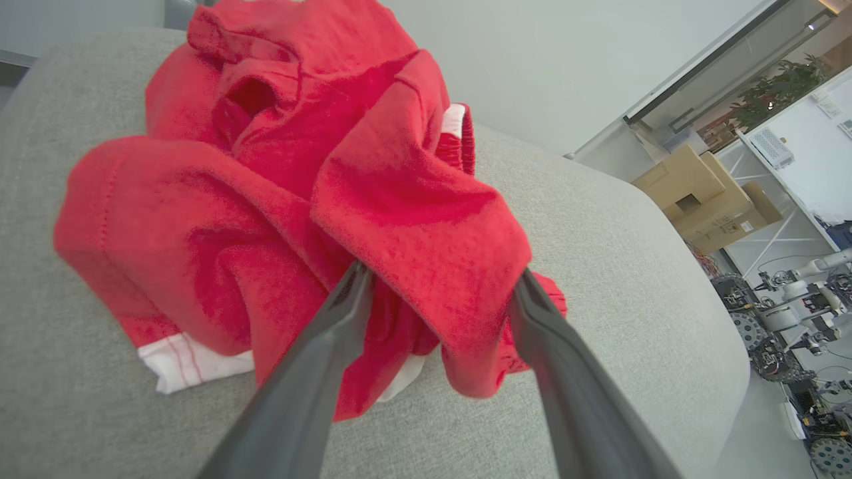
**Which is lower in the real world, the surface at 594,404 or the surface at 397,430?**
surface at 397,430

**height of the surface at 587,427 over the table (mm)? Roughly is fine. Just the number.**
123

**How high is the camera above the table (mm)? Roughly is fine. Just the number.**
163

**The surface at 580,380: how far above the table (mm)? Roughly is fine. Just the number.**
122

